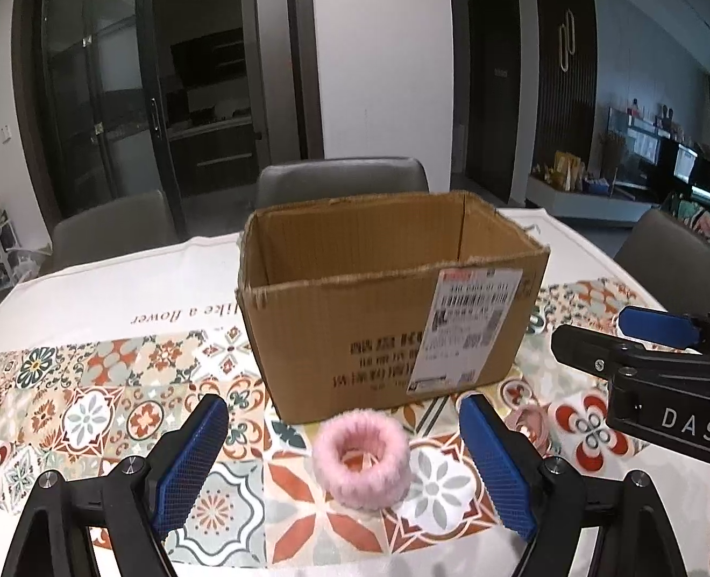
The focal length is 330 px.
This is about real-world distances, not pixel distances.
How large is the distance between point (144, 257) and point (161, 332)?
28.8 centimetres

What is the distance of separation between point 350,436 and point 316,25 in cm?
140.5

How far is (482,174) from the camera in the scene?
10.197 ft

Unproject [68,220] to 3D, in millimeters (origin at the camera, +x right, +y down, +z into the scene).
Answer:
(-696, -180, 569)

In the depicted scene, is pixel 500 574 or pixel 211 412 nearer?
pixel 211 412

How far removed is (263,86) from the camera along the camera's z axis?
1302 mm

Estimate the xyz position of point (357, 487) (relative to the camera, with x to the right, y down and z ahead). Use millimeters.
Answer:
(3, 129, 188)

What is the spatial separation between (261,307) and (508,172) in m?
3.017

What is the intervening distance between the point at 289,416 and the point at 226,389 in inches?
3.51

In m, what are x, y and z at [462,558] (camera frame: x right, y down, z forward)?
(0.081, 0.194, 0.172)

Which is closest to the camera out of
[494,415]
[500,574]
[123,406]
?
[494,415]

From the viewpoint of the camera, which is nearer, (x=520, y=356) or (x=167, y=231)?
(x=520, y=356)

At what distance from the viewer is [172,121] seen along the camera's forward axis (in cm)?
285.6

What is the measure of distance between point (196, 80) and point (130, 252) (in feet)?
10.161

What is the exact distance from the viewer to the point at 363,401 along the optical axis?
0.894 feet

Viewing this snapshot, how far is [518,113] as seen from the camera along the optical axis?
7.360ft

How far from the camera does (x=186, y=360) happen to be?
34.7cm

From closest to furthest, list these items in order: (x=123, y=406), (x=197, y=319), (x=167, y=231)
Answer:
(x=123, y=406) < (x=197, y=319) < (x=167, y=231)

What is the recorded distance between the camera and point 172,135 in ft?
8.842

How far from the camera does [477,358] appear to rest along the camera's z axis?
0.272m

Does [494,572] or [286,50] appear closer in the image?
[494,572]

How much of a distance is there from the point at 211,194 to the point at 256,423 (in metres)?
3.316

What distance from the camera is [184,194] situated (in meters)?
3.038
